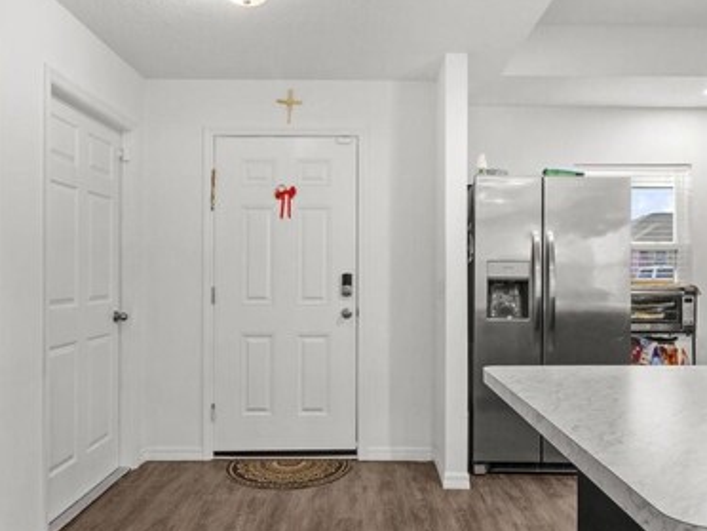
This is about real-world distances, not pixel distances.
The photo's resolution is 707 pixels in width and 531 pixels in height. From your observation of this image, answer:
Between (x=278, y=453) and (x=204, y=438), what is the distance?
1.55ft

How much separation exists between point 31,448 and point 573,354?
111 inches

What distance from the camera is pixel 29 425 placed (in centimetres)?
252

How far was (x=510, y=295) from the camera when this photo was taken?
3639 millimetres

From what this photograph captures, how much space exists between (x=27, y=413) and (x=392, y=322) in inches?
82.6

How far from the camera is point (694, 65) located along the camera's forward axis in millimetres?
3774

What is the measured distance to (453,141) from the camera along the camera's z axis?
345 centimetres

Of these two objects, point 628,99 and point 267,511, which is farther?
point 628,99

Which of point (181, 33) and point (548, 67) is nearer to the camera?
point (181, 33)

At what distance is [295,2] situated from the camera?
2.80 m

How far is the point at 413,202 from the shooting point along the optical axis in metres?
3.90

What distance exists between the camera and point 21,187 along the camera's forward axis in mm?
2479

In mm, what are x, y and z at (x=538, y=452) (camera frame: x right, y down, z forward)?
(1082, 1088, 3557)

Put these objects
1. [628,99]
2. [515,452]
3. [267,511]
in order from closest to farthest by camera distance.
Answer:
[267,511], [515,452], [628,99]

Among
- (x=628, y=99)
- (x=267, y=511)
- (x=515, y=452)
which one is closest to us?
(x=267, y=511)

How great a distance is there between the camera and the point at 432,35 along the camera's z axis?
3154mm

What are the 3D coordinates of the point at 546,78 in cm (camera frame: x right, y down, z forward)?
(119, -114, 380)

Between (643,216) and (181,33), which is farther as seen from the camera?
(643,216)

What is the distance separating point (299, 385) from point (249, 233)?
101 cm

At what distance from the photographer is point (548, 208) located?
11.7ft

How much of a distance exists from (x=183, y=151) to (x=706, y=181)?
3665mm

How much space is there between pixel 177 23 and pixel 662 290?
3.55 meters

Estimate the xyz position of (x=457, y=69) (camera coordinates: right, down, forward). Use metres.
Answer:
(0.57, -1.08, 3.41)
